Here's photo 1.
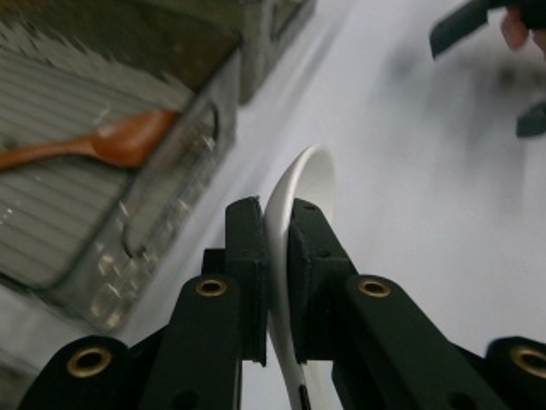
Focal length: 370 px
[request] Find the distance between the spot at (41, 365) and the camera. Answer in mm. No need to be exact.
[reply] about 164 millimeters
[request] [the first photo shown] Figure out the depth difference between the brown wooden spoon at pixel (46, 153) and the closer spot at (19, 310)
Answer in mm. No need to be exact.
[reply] about 42 millimeters
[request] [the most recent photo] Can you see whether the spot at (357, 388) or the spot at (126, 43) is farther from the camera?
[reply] the spot at (126, 43)
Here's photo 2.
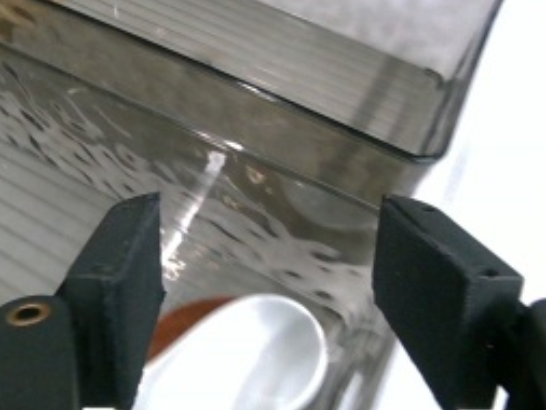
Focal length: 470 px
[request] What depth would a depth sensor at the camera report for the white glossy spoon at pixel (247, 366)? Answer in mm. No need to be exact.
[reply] about 166 millimeters
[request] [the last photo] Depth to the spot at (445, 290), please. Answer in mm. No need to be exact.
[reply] about 78 millimeters
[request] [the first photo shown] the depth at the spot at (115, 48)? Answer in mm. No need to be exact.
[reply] about 240 millimeters
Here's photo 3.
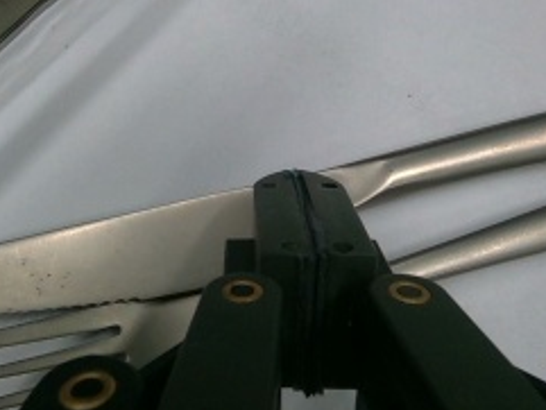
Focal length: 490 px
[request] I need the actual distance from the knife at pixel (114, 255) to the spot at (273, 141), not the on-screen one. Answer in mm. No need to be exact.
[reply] about 47 millimeters
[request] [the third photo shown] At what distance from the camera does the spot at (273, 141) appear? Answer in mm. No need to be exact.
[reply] about 124 millimeters
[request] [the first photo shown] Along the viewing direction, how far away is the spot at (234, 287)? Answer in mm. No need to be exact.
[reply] about 69 millimeters
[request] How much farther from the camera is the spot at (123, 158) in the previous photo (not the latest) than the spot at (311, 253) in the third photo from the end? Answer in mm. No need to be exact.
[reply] 109 millimeters
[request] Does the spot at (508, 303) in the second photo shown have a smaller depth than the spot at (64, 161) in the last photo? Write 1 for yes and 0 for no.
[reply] 1
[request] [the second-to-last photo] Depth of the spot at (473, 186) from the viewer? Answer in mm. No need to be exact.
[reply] about 255 millimeters
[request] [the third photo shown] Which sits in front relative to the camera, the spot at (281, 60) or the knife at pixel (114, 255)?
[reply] the knife at pixel (114, 255)
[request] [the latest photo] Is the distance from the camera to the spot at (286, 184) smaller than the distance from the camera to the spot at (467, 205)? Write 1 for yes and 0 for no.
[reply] 1
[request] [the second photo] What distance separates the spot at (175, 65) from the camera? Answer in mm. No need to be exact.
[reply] about 169 millimeters
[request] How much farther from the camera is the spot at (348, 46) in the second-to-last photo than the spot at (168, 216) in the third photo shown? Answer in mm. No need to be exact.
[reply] 191 millimeters
